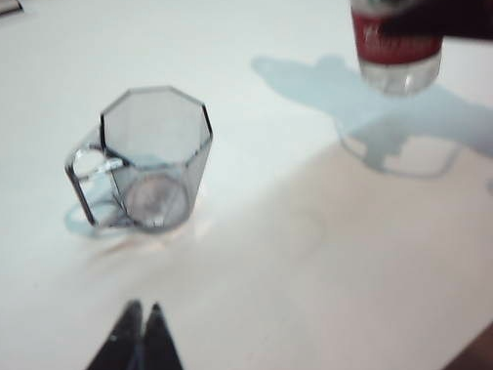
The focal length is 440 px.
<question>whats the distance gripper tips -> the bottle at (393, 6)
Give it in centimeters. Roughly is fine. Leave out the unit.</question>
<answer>32</answer>
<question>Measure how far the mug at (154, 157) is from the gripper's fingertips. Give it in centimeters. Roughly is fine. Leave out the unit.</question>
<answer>30</answer>
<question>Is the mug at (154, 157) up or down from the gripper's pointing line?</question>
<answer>down</answer>
